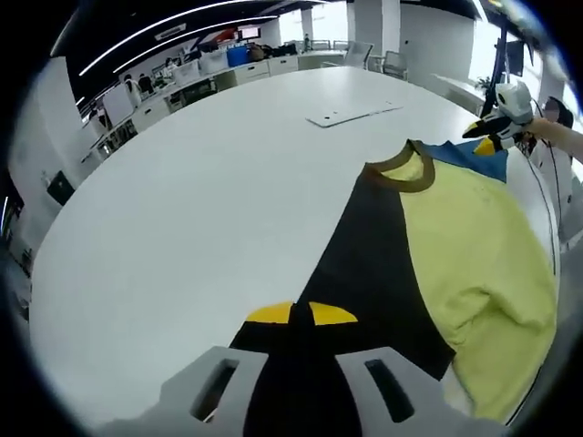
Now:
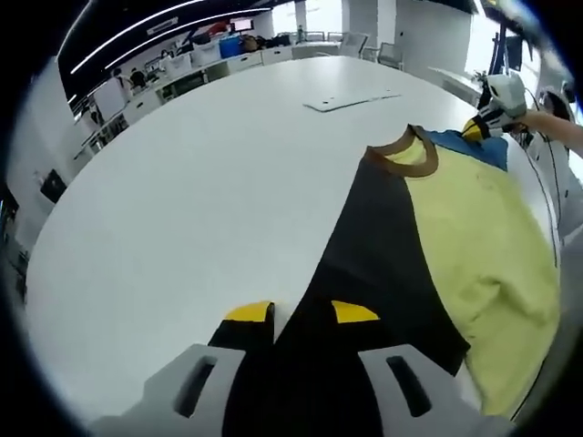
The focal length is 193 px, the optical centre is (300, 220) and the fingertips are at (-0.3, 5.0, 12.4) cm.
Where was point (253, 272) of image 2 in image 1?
[253, 279]
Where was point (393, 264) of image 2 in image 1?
[381, 274]
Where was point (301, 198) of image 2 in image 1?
[301, 213]
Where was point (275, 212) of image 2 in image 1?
[276, 225]
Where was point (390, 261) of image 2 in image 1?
[379, 271]
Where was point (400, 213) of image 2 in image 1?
[392, 227]
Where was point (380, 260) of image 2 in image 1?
[370, 270]
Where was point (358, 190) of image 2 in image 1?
[353, 206]
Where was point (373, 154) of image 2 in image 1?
[370, 170]
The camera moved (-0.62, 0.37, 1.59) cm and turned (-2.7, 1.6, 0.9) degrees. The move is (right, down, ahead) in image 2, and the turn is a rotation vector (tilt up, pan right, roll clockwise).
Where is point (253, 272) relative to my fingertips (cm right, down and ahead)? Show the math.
Match in image 1: (253, 279)
Lens distortion: small
With the camera's turn undone = (253, 279) rotated by (2.7, -1.6, -0.9) degrees = (249, 270)
Parallax in x = 249 − 253 = -4 px, too small to triangulate
Depth ≈ 14.0 cm
Right of the camera ≈ -3.5 cm
Down from the camera ≈ 4.0 cm
Offset = (right, down, depth) − fingertips = (-3.5, 4.0, 14.0) − (-0.3, 5.0, 12.4) = (-3.2, -1.0, 1.6) cm
Between the fingers? no
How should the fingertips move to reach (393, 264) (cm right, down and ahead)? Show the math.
Match in image 1: (381, 274)
Lens distortion: too large to triangulate
Depth ≈ 13.0 cm
Right of the camera ≈ 7.0 cm
Down from the camera ≈ 3.3 cm
Offset = (right, down, depth) − fingertips = (7.0, 3.3, 13.0) − (-0.3, 5.0, 12.4) = (7.3, -1.7, 0.6) cm
Between the fingers? no
